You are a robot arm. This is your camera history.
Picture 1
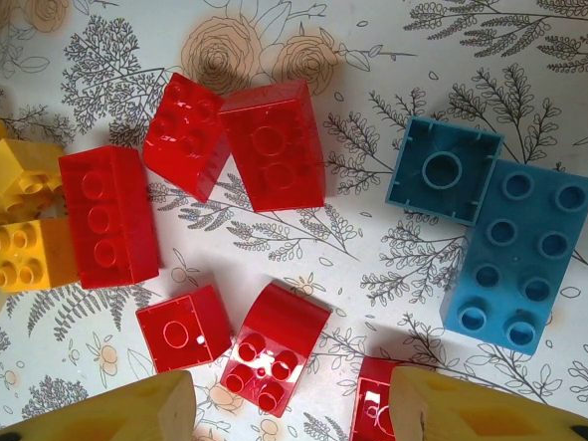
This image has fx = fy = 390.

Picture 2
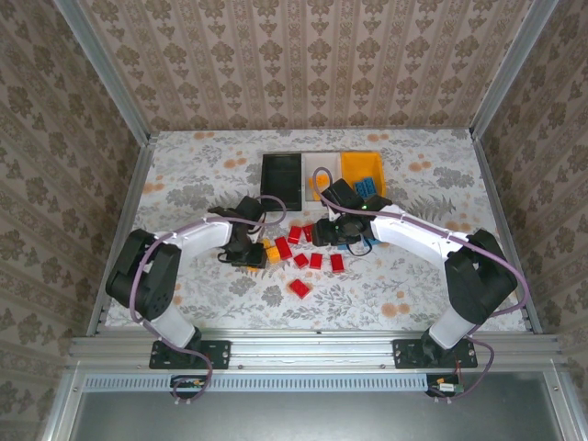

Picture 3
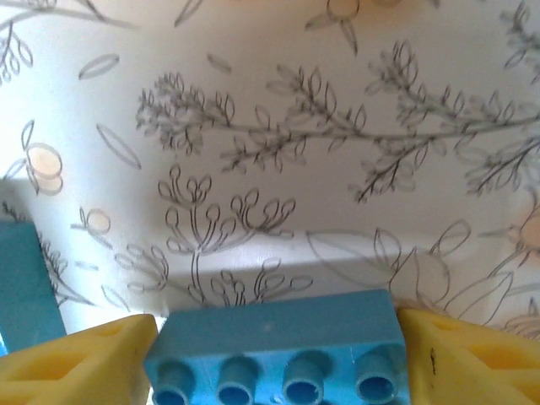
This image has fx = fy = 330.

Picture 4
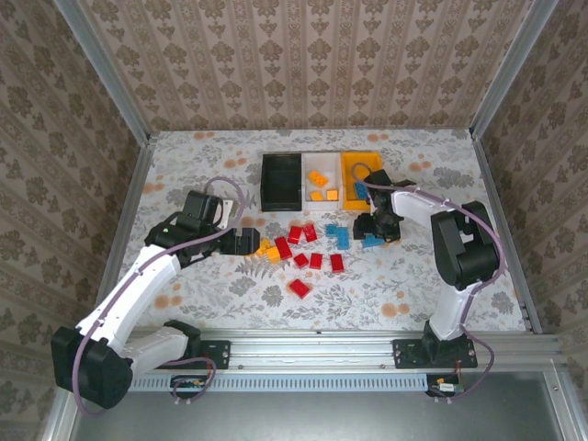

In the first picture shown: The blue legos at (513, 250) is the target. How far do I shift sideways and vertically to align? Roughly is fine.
Right 8 cm / up 1 cm

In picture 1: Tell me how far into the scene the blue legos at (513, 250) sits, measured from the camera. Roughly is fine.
13 cm

